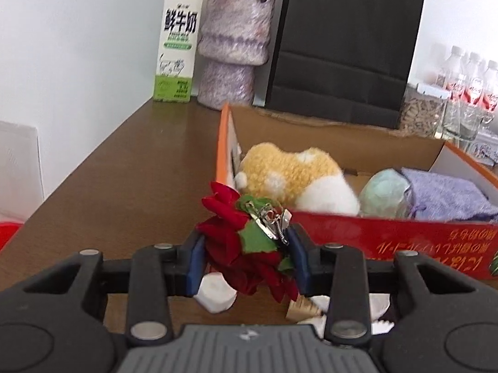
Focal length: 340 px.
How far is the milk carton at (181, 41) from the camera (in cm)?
64.3
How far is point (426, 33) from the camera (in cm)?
67.0
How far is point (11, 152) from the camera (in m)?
0.798
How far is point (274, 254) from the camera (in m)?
0.124
